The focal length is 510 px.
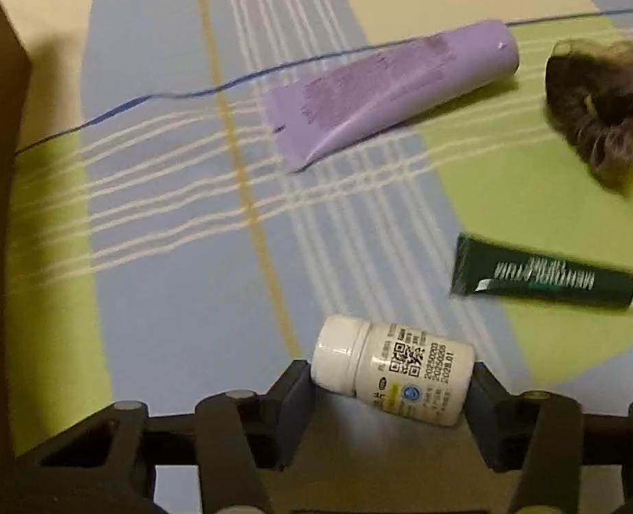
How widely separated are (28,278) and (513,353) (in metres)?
0.19

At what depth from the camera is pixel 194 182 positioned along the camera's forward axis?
202 millimetres

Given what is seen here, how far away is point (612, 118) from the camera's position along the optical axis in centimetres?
17.9

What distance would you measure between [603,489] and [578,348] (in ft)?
0.17

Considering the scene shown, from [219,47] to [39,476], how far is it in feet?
0.70

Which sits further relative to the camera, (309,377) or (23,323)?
(23,323)

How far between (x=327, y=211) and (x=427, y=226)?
0.04m

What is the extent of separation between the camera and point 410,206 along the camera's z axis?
19.4 cm

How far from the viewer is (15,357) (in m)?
0.17

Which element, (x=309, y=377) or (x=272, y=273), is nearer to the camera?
(x=309, y=377)

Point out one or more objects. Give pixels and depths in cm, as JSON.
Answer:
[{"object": "white bottle", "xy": [394, 366], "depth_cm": 13.8}, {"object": "green tube", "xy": [552, 275], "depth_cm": 16.8}, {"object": "purple tube", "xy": [394, 90], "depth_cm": 19.9}]

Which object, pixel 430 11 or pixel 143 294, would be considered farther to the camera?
pixel 430 11

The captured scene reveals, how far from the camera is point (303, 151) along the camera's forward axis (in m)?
0.20

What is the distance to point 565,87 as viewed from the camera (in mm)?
184

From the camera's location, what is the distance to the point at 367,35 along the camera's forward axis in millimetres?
233

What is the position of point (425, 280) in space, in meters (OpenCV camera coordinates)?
(0.039, 0.009, 0.181)

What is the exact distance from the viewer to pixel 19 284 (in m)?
0.19

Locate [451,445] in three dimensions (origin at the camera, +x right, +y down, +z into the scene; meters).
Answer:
(0.043, 0.063, 0.158)
